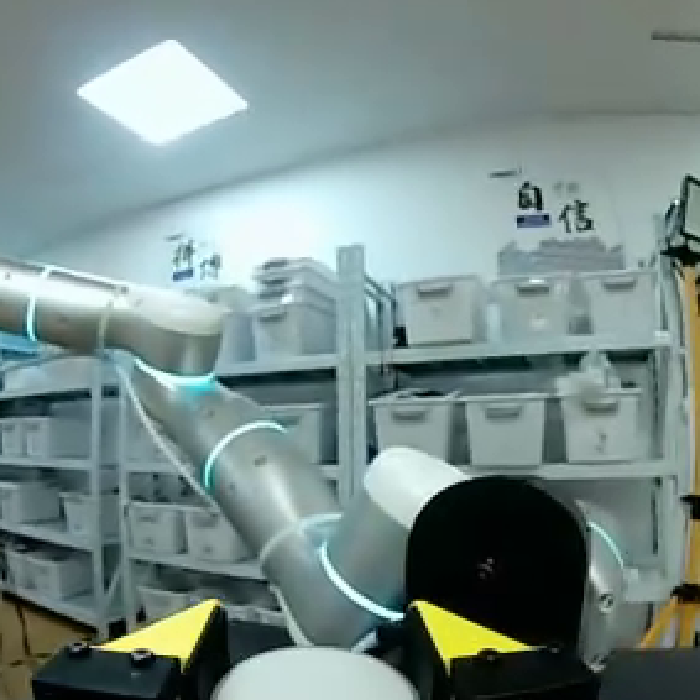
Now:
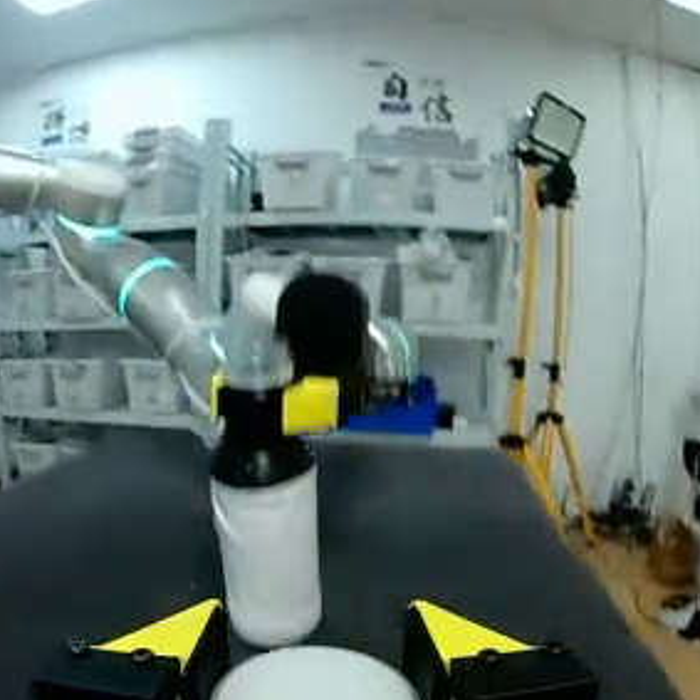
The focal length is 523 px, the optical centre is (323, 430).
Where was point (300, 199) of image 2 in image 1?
[446, 331]
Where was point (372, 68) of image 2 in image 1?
[501, 179]
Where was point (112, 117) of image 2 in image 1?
[243, 250]
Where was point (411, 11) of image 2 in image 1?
[532, 112]
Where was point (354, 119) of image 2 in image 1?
[494, 238]
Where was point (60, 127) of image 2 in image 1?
[190, 261]
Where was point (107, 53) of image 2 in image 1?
[233, 183]
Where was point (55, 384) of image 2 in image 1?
[187, 531]
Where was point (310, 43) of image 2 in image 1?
[437, 159]
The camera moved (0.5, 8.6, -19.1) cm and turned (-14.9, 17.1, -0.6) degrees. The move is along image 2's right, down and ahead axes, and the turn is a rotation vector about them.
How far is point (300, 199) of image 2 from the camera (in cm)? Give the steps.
Match in image 1: (446, 331)
Lens distortion: too large to triangulate
Depth by eye ≈ 182.5 cm
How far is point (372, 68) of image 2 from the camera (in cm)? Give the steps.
Match in image 1: (501, 179)
Lens distortion: too large to triangulate
Depth by eye ≈ 212.2 cm
